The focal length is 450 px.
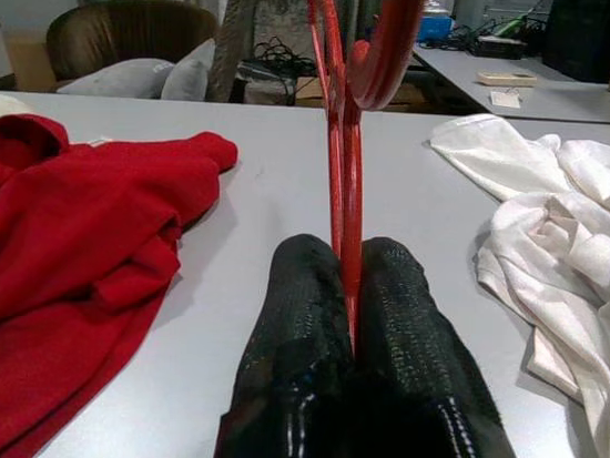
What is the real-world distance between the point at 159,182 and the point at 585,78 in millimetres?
1038

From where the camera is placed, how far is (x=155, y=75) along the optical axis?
1.390 meters

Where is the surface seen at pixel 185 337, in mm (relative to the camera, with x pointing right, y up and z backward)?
(-77, -71, -293)

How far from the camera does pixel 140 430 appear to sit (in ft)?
0.774

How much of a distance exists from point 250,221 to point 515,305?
23.4 cm

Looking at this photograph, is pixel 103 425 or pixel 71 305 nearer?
pixel 103 425

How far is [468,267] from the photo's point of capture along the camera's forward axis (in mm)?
375

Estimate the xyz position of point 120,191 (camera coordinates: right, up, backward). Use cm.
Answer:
(-12.6, 2.6, -30.7)

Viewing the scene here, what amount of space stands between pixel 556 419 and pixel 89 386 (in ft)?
0.865

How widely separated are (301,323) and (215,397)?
214 millimetres

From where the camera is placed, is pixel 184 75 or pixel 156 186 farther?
pixel 184 75

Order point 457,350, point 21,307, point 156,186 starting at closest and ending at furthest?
point 457,350 → point 21,307 → point 156,186

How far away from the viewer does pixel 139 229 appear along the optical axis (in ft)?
1.015

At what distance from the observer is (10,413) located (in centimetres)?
23.0

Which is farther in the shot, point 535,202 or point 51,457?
point 535,202

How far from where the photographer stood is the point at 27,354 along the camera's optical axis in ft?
0.851

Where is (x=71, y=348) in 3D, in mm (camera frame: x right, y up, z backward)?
(-137, -70, -265)

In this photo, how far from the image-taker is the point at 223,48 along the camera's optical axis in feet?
4.281

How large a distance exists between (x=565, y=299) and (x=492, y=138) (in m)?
0.308

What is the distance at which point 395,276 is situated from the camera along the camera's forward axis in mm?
77

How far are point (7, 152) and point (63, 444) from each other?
8.16 inches

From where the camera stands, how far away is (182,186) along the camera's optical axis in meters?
0.361

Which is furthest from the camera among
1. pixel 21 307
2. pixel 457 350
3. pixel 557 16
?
pixel 557 16
